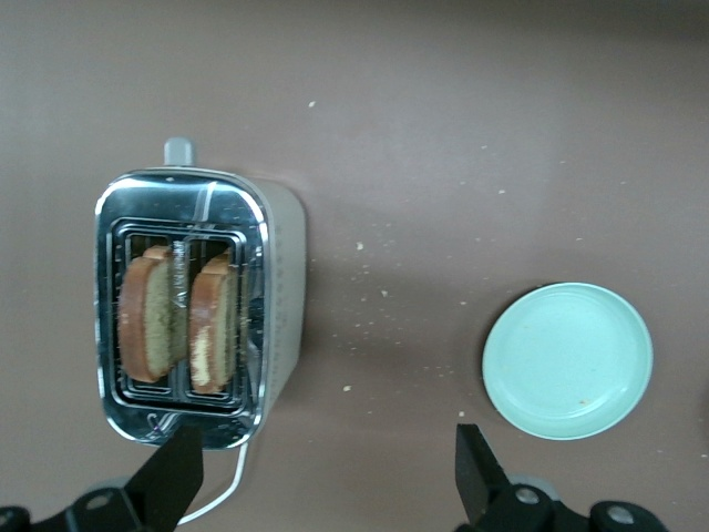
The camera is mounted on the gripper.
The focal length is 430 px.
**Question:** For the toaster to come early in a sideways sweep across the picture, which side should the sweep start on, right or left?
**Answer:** left

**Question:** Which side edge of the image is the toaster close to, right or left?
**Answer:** left

